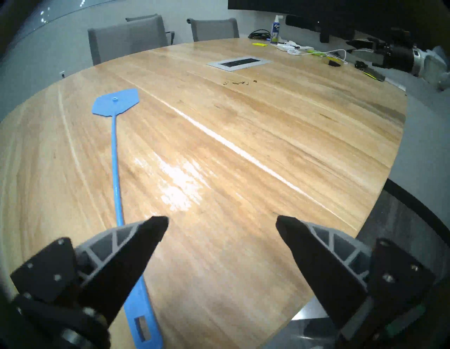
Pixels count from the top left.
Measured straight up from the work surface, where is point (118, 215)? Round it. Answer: 0 centimetres
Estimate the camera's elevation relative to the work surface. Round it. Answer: 16 centimetres
